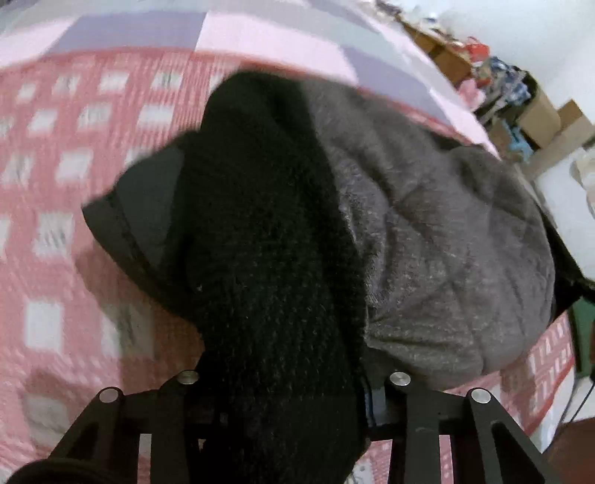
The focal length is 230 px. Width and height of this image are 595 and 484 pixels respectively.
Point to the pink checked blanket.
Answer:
(56, 209)

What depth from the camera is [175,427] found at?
0.155 ft

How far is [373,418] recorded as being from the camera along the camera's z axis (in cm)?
5.8

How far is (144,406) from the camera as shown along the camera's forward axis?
0.05 meters

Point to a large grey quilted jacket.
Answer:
(439,238)

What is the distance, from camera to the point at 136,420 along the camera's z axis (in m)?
0.05

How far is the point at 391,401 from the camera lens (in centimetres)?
6.5

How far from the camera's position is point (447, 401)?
0.182ft

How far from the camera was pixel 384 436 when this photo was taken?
55 mm

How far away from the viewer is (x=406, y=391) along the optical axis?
0.211 ft

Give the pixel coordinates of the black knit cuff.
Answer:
(268,238)
